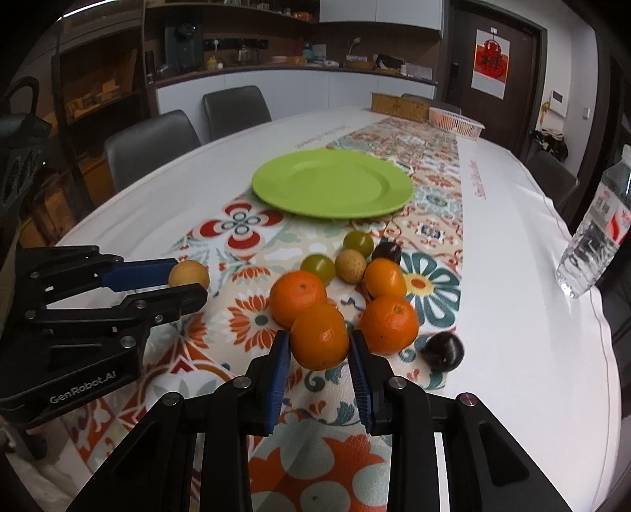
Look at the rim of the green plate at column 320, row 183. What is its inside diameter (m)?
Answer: 0.193
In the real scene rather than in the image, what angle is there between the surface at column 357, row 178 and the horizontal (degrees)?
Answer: 2
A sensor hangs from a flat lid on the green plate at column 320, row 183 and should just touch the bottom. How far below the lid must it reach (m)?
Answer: 0.015
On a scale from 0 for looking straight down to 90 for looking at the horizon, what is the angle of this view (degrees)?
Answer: 48
